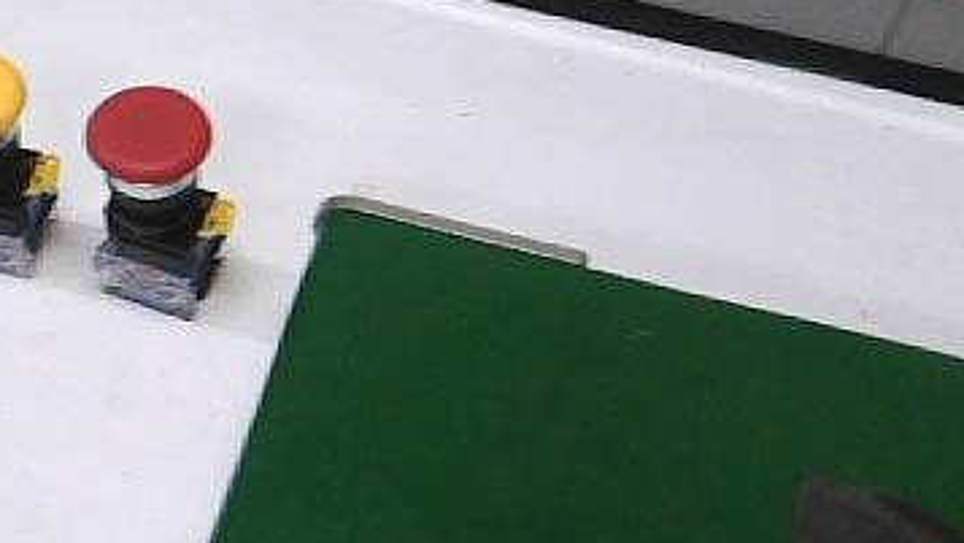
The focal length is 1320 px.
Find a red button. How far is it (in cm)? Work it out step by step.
Pixel: (152, 133)
Edge pixels: (87, 135), (211, 135)
Apparent size = 211 - 87 = 124 px
Physical size: about 3.7 cm
Distance from the camera = focal length * physical size / apparent size = 1320 * 3.7 / 124 = 39.4 cm
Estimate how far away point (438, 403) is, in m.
0.352
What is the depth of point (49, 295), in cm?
45.1
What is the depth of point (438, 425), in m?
0.348
